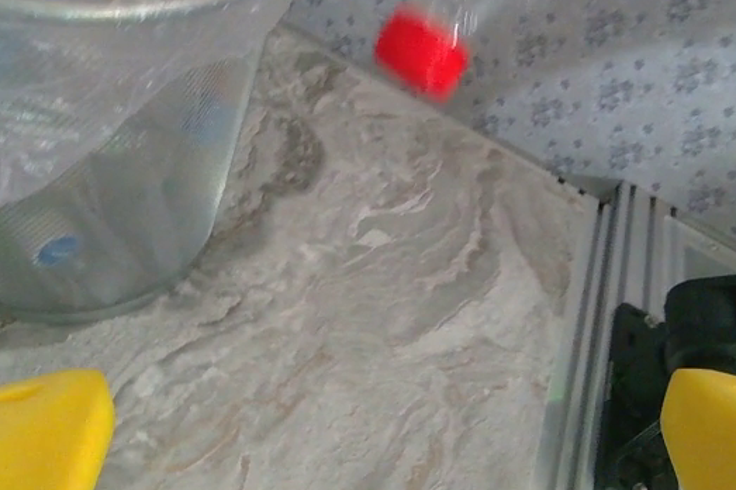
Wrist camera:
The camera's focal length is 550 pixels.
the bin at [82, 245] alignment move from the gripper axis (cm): 19.1 to the left / 10.7 down
